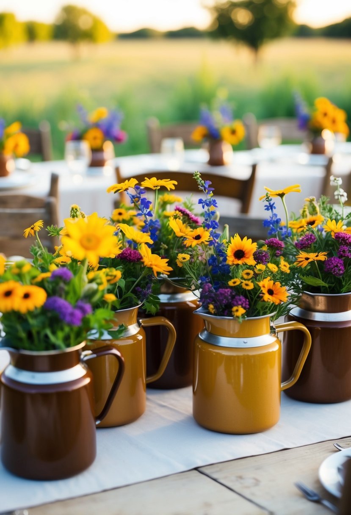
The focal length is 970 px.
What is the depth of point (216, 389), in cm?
151.1
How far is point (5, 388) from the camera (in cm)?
140.8
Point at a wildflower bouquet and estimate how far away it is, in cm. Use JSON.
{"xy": [233, 267], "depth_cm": 150.9}
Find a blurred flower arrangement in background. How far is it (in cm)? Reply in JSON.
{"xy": [98, 127], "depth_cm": 351.4}
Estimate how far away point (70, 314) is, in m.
1.354
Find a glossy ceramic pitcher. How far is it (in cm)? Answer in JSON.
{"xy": [241, 373], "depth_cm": 149.9}
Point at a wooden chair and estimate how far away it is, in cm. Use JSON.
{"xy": [191, 185], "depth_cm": 277.5}
